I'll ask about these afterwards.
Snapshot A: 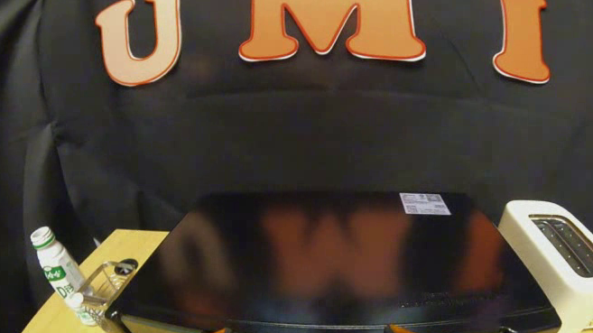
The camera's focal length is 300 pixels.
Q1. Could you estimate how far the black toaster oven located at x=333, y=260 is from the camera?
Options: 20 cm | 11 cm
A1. 20 cm

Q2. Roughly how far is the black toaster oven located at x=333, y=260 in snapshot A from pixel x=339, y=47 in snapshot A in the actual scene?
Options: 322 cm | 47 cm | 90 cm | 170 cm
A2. 47 cm

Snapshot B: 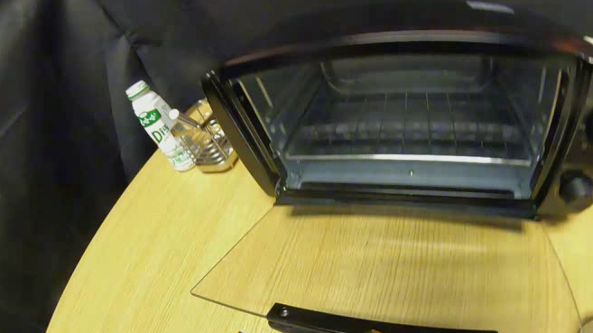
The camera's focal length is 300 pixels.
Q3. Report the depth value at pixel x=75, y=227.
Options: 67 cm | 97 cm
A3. 67 cm

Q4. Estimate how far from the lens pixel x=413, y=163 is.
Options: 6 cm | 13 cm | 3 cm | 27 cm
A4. 27 cm

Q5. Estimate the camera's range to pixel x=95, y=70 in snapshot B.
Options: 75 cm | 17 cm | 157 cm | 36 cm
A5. 75 cm

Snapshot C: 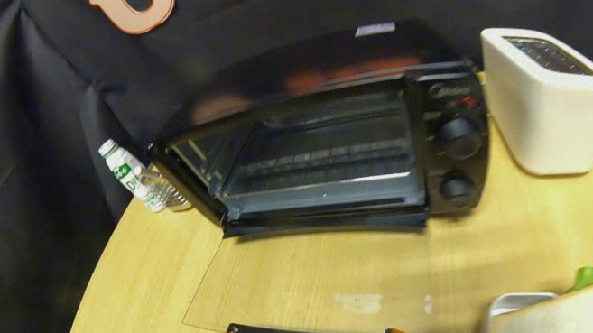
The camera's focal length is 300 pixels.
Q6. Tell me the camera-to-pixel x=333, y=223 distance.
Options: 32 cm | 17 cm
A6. 32 cm

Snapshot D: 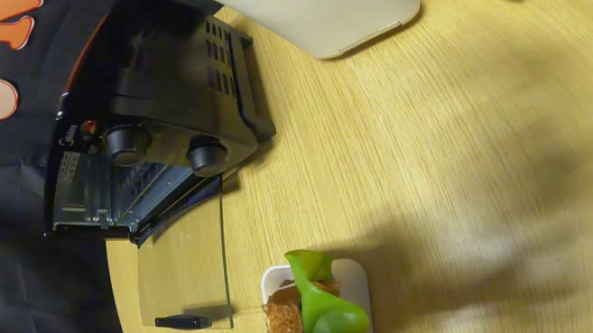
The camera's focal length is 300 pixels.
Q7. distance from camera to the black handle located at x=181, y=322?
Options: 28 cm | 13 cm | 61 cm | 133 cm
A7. 28 cm

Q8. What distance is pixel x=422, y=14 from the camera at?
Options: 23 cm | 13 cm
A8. 23 cm

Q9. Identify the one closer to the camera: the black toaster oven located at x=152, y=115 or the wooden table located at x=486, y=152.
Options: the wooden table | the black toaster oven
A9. the wooden table

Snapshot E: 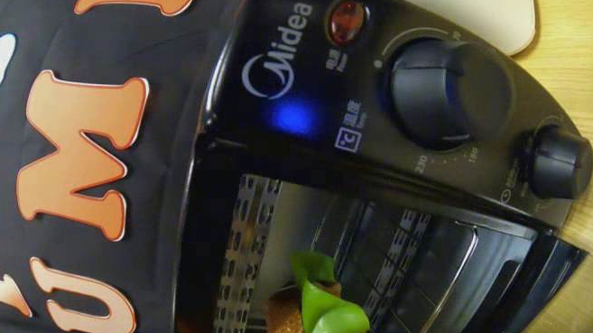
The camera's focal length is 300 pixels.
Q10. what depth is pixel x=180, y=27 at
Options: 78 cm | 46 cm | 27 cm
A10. 46 cm

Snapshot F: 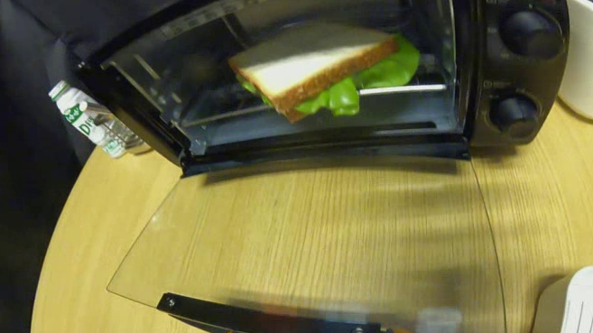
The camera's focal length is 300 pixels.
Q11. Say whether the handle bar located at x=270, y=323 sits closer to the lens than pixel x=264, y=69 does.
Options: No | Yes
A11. Yes

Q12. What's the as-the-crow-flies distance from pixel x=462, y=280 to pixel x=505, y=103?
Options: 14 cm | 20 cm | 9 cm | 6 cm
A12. 14 cm

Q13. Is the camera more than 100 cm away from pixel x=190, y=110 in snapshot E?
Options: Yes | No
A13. No

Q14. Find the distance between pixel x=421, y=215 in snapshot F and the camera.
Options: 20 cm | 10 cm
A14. 20 cm

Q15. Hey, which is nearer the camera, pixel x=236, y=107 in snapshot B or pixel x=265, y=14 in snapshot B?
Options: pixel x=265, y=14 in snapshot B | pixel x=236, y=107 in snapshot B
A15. pixel x=236, y=107 in snapshot B

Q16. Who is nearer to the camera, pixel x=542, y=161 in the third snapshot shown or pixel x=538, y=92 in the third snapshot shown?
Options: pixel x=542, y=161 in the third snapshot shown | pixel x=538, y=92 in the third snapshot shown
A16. pixel x=538, y=92 in the third snapshot shown

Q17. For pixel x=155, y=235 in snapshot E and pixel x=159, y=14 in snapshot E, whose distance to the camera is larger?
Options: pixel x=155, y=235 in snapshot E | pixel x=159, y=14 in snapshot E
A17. pixel x=155, y=235 in snapshot E

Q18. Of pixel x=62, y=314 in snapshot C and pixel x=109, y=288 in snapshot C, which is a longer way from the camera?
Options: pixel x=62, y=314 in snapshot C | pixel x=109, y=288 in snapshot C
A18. pixel x=62, y=314 in snapshot C

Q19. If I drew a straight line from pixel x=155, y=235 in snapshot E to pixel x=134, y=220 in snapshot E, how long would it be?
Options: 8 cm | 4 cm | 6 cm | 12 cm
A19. 6 cm

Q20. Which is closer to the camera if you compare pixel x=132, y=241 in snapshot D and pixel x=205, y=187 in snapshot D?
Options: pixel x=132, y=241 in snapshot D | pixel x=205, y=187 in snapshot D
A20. pixel x=205, y=187 in snapshot D

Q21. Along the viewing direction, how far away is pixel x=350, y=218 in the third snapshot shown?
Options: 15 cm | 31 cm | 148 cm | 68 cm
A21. 31 cm

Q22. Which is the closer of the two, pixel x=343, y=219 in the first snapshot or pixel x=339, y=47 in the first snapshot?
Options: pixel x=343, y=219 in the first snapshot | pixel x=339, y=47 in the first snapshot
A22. pixel x=343, y=219 in the first snapshot

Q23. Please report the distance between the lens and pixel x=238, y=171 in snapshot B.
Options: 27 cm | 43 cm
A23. 43 cm

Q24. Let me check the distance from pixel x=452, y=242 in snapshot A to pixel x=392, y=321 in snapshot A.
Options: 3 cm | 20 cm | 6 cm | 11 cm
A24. 11 cm

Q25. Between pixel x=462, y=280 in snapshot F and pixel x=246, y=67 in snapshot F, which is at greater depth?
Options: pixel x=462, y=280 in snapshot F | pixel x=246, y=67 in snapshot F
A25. pixel x=246, y=67 in snapshot F

